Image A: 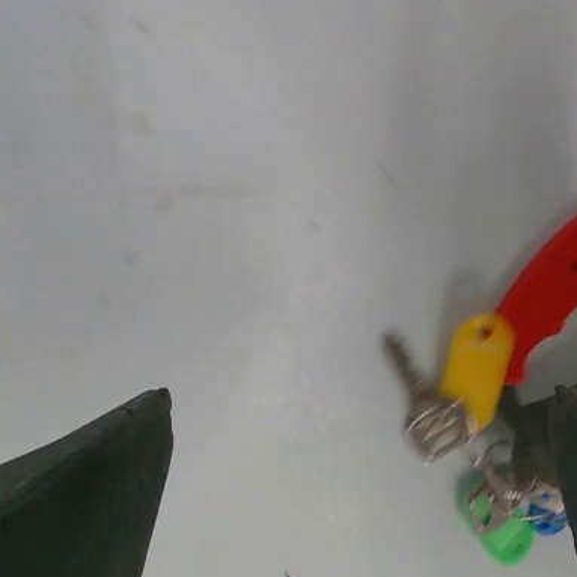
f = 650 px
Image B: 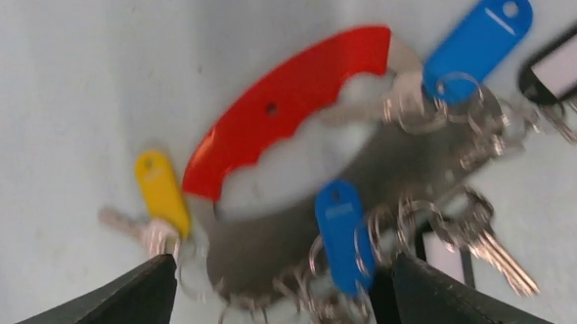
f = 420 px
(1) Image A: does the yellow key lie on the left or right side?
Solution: right
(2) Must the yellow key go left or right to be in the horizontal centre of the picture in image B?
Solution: right
